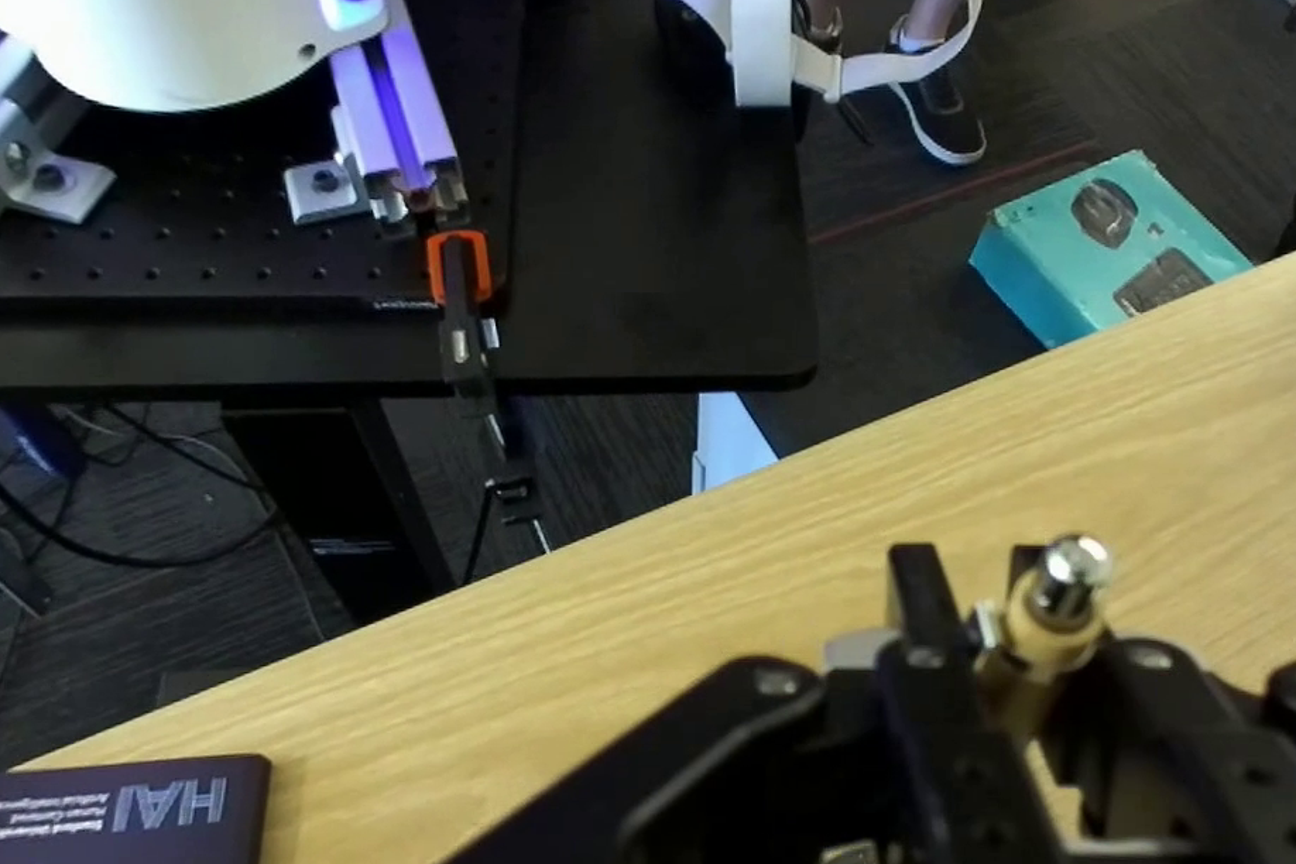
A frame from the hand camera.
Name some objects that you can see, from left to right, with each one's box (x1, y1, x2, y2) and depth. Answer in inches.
1. black orange clamp: [426, 230, 551, 583], 19.2 in
2. black sneaker: [885, 23, 987, 167], 68.3 in
3. teal cardboard box: [971, 151, 1252, 347], 32.1 in

